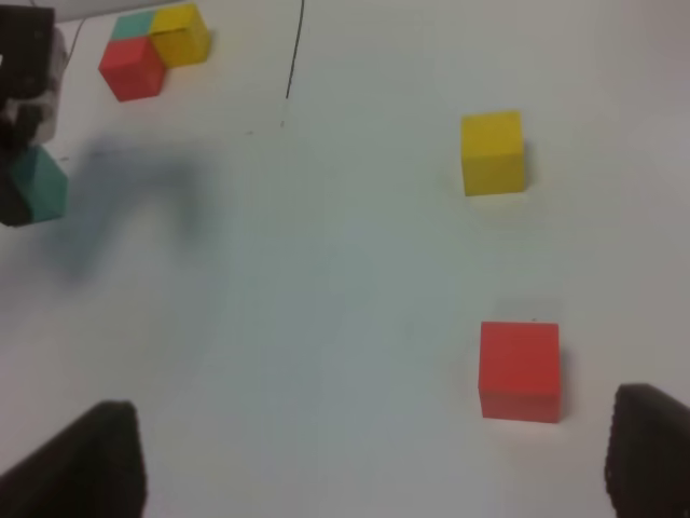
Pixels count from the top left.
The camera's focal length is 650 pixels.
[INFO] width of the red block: 4 centimeters
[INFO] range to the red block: 31 centimeters
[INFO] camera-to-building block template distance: 55 centimeters
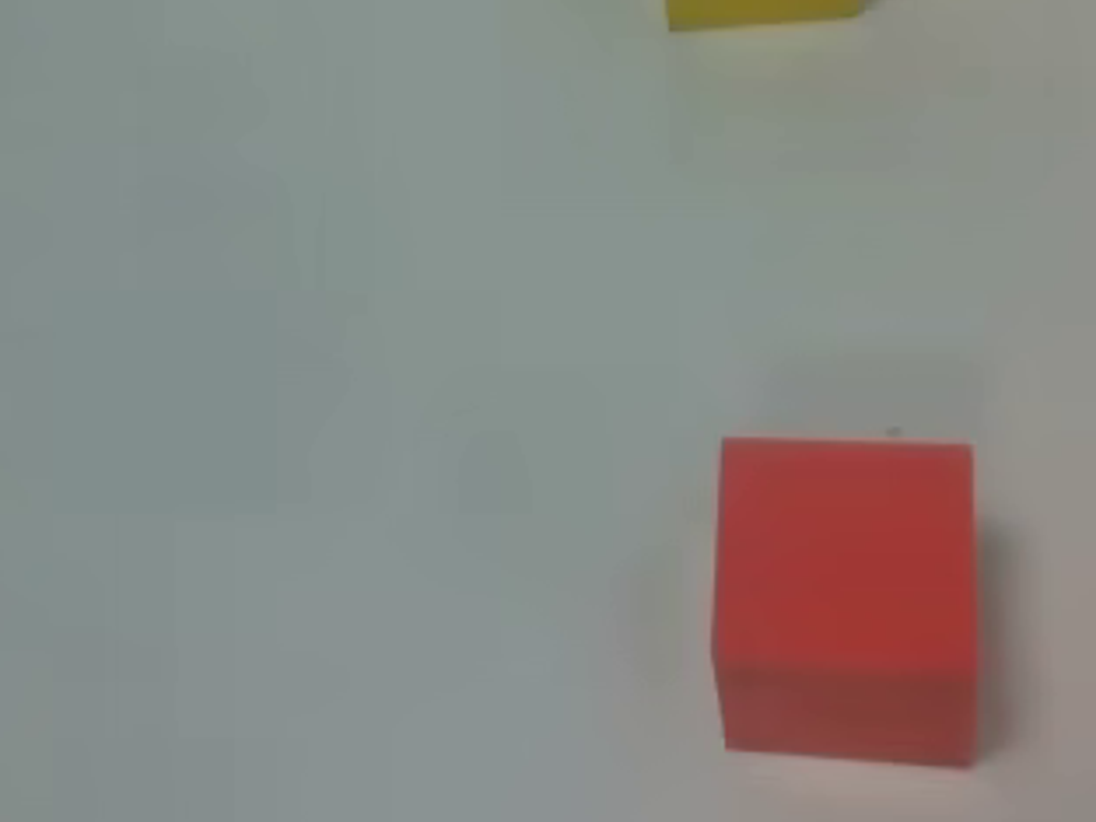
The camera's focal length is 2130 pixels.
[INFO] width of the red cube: 4 centimeters
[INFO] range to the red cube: 31 centimeters
